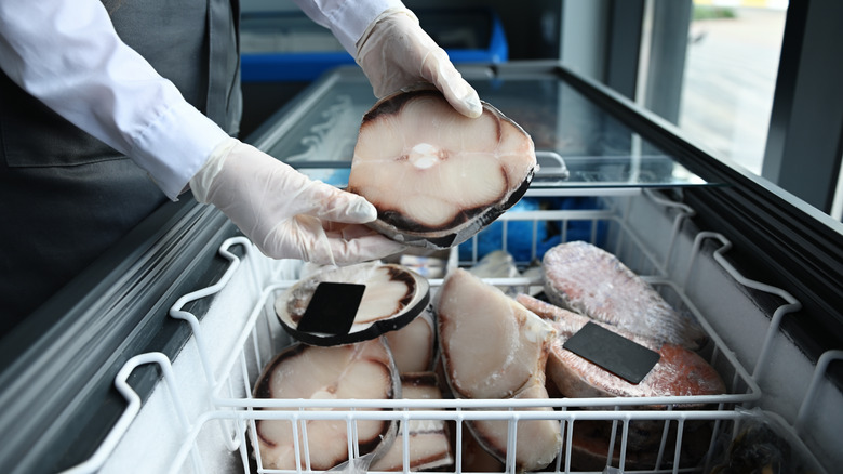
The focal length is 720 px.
teleop here, will the frosted fish steak located at (439, 169) fit between the pads at 12 cm open?
Answer:
no
How far is the white latex glove located at (288, 208) from the frosted fish steak located at (439, 169)? Tell me briefly.
Answer:
About 14.0 cm, straight-line.
